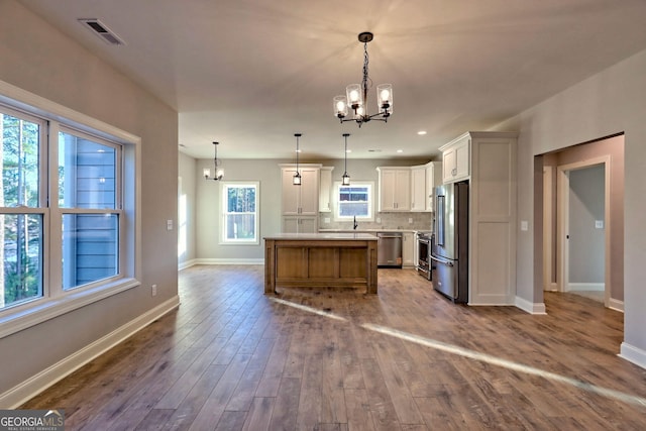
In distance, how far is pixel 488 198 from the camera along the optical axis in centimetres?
459

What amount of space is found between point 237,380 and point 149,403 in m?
0.59

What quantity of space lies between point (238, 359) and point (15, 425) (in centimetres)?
141

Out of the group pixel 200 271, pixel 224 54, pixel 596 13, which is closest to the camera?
pixel 596 13

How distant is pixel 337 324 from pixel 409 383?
4.54 feet

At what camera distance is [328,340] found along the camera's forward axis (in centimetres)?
324

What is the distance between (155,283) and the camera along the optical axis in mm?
3955

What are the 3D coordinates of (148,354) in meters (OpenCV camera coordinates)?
(-1.55, 1.24, 2.92)

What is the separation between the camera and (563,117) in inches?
146

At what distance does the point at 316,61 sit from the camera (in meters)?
2.95

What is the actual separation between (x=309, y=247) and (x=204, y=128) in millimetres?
2600

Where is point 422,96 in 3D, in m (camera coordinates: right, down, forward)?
(1.17, -1.40, 3.84)

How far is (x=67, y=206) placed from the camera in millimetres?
2783

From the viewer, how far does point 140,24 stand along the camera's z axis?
93.7 inches

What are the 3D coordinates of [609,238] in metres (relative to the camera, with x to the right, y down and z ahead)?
(3.96, 0.32, 4.53)

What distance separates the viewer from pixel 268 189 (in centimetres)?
822

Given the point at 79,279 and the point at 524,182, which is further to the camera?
the point at 524,182

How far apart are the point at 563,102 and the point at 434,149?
131 inches

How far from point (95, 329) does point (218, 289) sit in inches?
102

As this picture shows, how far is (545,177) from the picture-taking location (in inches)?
212

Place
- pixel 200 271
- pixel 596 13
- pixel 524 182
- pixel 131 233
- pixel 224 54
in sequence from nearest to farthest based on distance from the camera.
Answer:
pixel 596 13 < pixel 224 54 < pixel 131 233 < pixel 524 182 < pixel 200 271

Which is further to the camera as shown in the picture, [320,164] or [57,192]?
[320,164]

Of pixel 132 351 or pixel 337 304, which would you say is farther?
pixel 337 304
